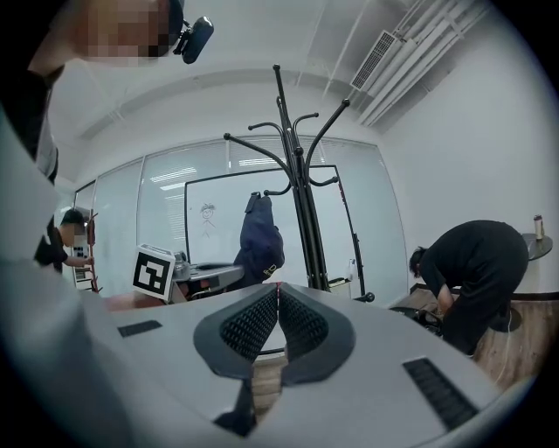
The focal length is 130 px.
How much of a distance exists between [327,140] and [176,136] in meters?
1.932

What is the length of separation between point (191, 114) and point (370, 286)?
3.185m

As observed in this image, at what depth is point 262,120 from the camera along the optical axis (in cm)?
141.1

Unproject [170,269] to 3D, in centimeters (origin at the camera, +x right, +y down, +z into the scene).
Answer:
(-15.6, 6.8, 15.0)

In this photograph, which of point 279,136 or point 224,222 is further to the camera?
point 279,136

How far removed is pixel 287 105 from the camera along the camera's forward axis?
4.932ft

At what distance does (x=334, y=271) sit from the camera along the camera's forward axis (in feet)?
2.789

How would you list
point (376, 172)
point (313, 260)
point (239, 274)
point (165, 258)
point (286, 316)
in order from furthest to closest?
1. point (376, 172)
2. point (313, 260)
3. point (239, 274)
4. point (165, 258)
5. point (286, 316)

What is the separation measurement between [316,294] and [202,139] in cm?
180.8

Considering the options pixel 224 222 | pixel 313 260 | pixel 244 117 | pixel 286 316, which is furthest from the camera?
pixel 244 117

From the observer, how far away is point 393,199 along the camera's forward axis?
1.573m

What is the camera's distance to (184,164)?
1.188 m

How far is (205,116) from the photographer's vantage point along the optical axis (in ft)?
4.280

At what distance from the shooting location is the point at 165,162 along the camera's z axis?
114.8 centimetres

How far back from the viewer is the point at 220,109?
4.431ft

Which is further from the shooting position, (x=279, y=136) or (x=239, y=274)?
(x=279, y=136)

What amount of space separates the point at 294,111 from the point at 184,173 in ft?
5.274

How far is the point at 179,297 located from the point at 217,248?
2.339 feet

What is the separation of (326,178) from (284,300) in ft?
3.333

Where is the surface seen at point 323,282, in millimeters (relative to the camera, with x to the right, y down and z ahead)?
(108, 151, 305)

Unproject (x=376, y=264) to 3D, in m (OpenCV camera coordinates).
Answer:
(1.173, 0.525, 1.370)

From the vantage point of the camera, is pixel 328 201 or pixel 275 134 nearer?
pixel 328 201

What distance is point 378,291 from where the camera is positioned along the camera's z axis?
132.9cm
